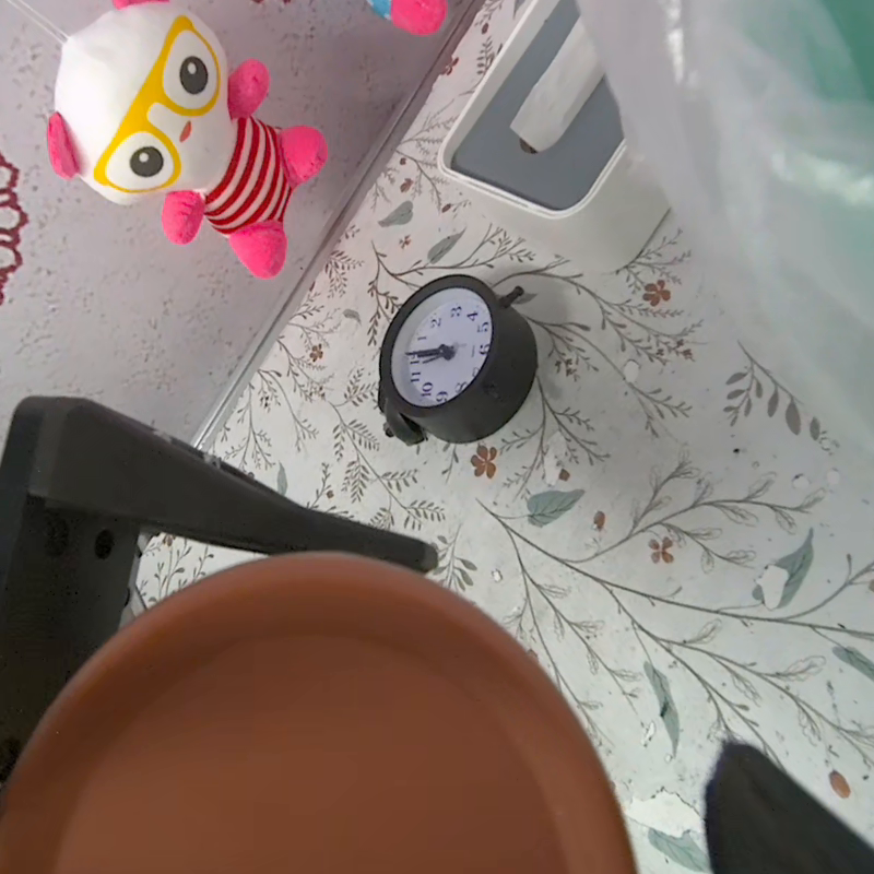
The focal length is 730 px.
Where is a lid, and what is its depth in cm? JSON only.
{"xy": [307, 810], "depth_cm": 8.3}
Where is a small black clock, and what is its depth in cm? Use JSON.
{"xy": [457, 363], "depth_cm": 41.9}
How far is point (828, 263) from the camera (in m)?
0.08
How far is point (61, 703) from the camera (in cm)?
8.2
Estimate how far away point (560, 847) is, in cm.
8.4
